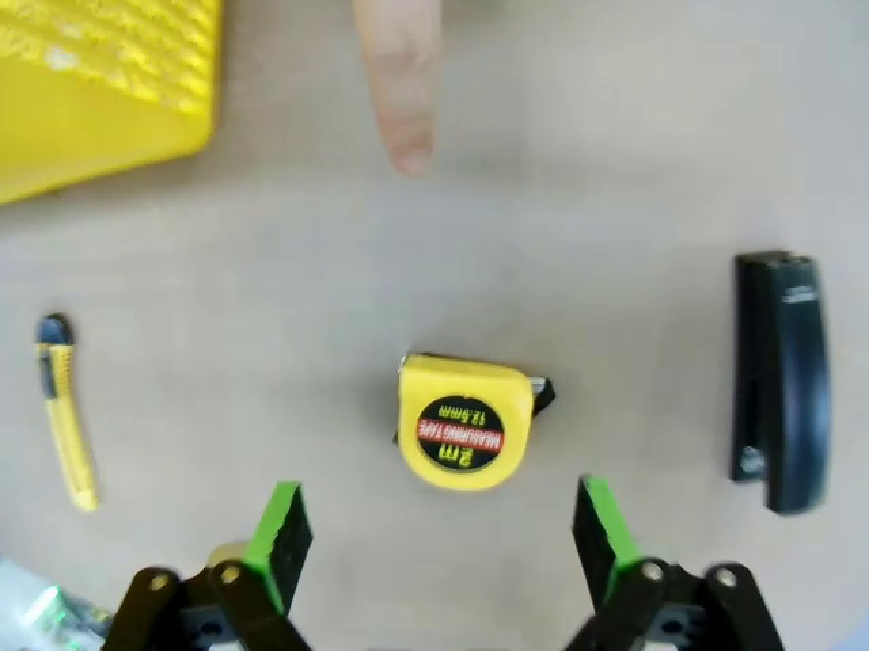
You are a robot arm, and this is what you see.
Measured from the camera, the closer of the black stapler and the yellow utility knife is the black stapler.
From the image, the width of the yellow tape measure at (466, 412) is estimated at 5.7 cm.
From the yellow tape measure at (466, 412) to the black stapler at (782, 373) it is 13.9 cm.
